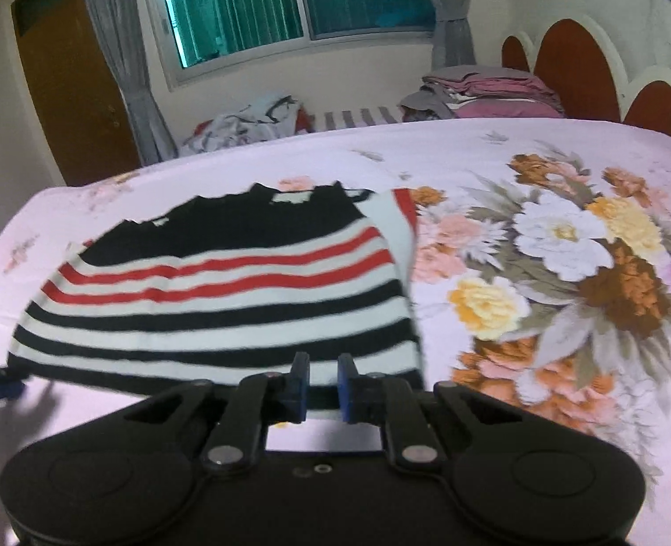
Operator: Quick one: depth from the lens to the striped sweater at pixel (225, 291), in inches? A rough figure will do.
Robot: The striped sweater at pixel (225, 291) sits about 11 inches away.
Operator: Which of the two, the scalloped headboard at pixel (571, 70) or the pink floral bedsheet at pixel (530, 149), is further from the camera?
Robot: the scalloped headboard
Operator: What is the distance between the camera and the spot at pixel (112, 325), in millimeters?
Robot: Around 259 millimeters.
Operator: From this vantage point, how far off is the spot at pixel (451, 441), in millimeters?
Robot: I'd say 66 millimeters.
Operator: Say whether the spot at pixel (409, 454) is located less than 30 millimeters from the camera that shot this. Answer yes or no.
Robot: no
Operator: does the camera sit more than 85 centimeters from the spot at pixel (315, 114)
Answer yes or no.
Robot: yes
